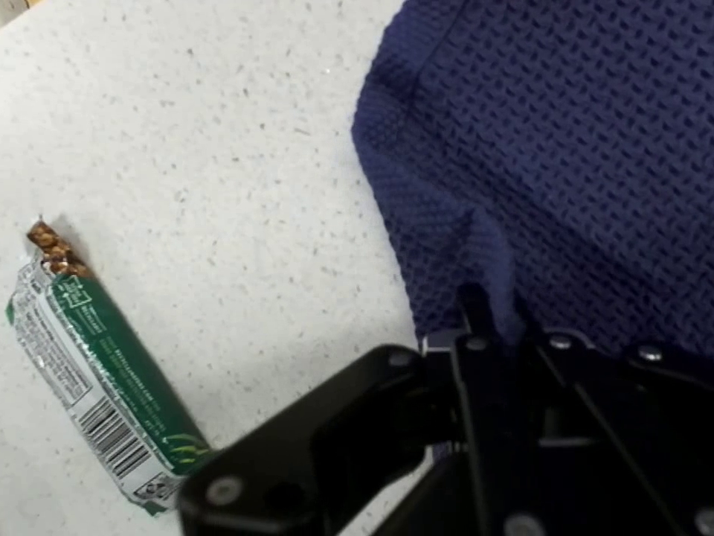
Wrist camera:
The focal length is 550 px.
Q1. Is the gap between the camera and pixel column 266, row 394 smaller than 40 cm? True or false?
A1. True.

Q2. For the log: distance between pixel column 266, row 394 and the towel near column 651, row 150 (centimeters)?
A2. 16.0 cm.

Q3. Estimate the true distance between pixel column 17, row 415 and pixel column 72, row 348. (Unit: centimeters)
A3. 9.7 cm.

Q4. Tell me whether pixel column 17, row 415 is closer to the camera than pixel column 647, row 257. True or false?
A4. False.

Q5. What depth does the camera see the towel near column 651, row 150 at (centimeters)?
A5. 14.6 cm.

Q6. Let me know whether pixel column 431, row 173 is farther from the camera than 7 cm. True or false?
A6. True.

